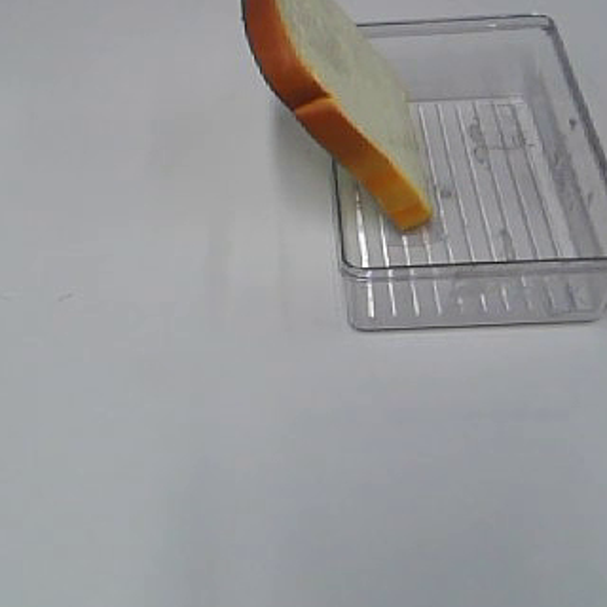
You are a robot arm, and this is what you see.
Relative to the end effector, the bread slice at 313,54 falls on the right.
Measured along the approach axis, the fingertips are short of the bread slice at 313,54 by fourteen inches.
